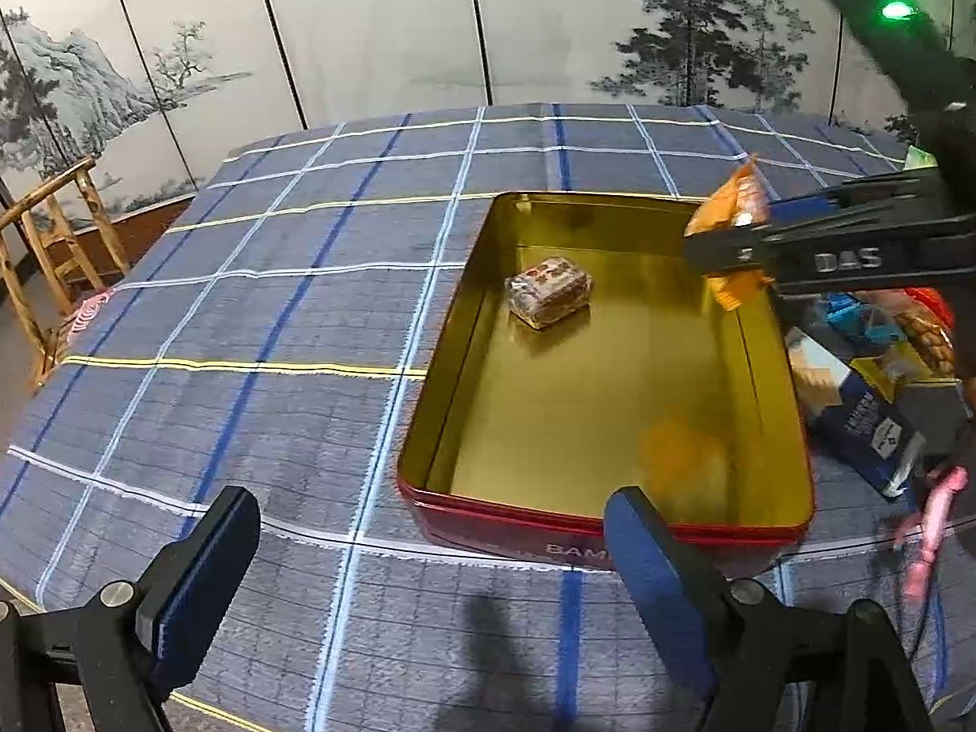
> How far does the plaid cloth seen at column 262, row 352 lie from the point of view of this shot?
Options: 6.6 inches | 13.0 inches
13.0 inches
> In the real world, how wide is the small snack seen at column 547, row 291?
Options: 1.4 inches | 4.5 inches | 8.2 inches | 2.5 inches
1.4 inches
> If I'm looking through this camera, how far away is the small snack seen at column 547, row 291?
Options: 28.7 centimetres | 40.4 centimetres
28.7 centimetres
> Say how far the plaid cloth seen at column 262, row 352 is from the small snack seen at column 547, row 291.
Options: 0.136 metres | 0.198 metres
0.198 metres
